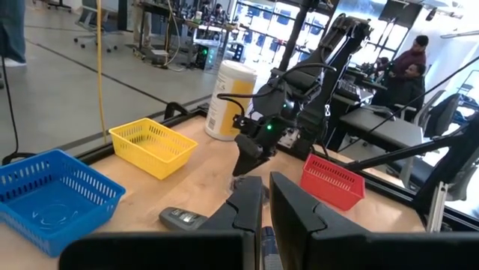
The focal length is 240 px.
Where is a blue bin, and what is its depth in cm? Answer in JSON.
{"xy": [60, 199], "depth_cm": 37.7}
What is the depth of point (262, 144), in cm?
52.1
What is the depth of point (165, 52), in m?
4.55
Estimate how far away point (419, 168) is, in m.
1.76
